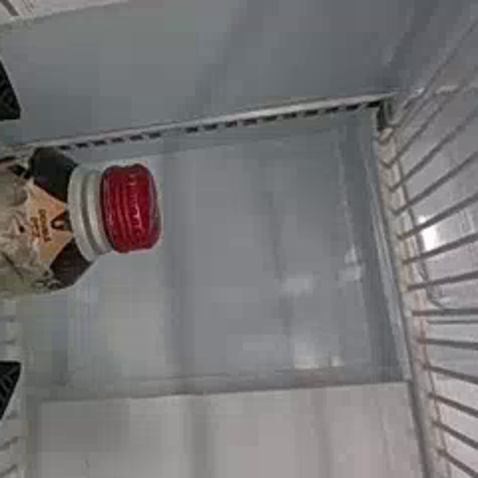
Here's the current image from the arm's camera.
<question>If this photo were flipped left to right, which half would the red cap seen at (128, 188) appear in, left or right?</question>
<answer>right</answer>
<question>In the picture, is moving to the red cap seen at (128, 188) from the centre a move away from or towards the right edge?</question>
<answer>away from</answer>
